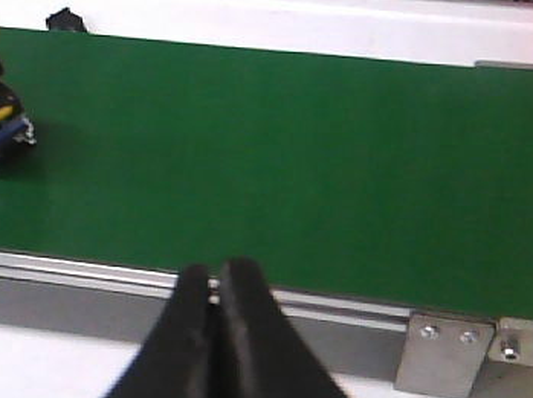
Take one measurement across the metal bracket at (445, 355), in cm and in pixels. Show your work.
True size ≈ 3.2 cm
Edge pixels: (403, 349), (483, 362)
Size in pixels = √((483 − 403)² + (362 − 349)²) = 81 px
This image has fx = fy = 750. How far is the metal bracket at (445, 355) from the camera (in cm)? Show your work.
Depth = focal length × true size ÷ size in pixels = 750 × 3.2 ÷ 81 = 29.6 cm
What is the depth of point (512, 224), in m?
0.326
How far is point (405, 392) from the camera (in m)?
0.348
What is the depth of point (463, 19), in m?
0.519
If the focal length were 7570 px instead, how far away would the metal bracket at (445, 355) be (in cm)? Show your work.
Depth = focal length × true size ÷ size in pixels = 7570 × 3.2 ÷ 81 = 299.1 cm
